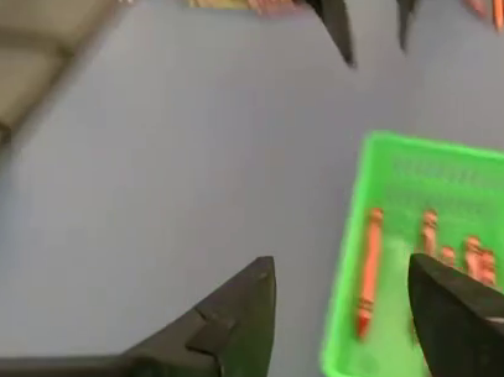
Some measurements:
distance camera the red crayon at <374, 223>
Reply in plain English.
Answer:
I'd estimate 10.7 inches.
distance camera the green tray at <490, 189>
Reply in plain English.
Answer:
I'd estimate 10.2 inches.
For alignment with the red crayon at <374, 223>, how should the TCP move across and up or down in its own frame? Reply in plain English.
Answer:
It's 1.4 inches right and 1.8 inches down in the gripper's frame.
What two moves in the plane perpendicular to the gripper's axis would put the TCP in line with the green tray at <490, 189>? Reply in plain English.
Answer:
It's 4.3 inches right and 0.9 inches down.
